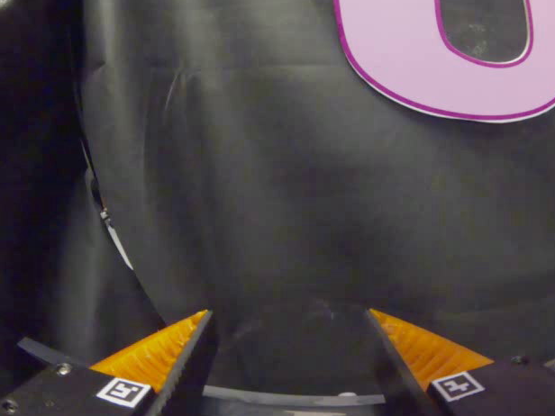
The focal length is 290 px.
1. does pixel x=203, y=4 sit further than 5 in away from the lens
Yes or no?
yes
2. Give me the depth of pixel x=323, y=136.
Close to 0.272 m.
